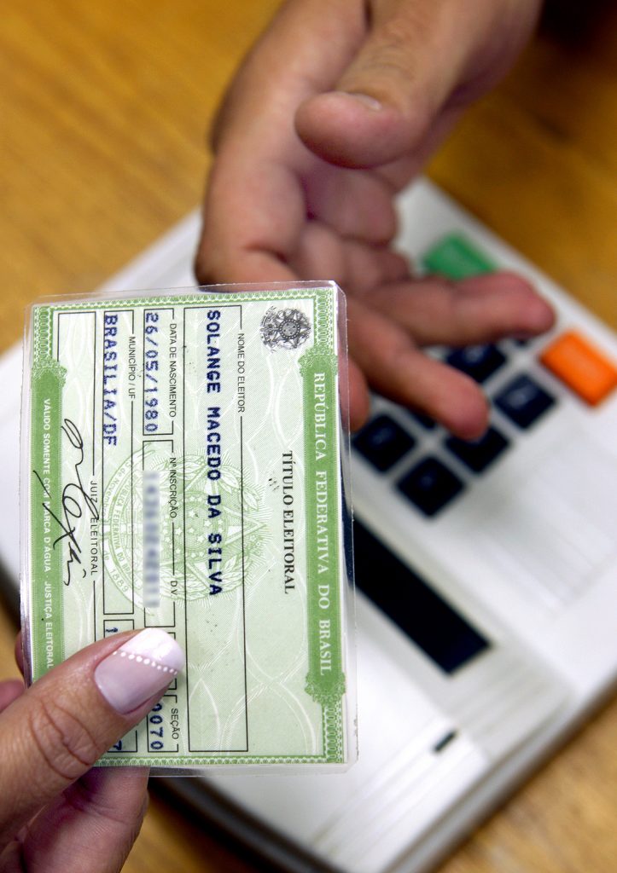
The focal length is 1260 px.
Need the voter id card's length. In millimetres, please. -> In real life, the voter id card is about 102 mm long.
Check whether the width of the voter id card is under 40 mm. Yes or no? -> No.
How far does the green button seen at (x=456, y=258) lie from the point of view of this shot? In millimetres, please. -> In camera coordinates, the green button seen at (x=456, y=258) has a depth of 378 mm.
I'd like to know the distance between the green button seen at (x=456, y=258) and the voter id card seen at (x=196, y=510). In millimetres, please. -> The distance separating the green button seen at (x=456, y=258) and the voter id card seen at (x=196, y=510) is roughly 150 mm.
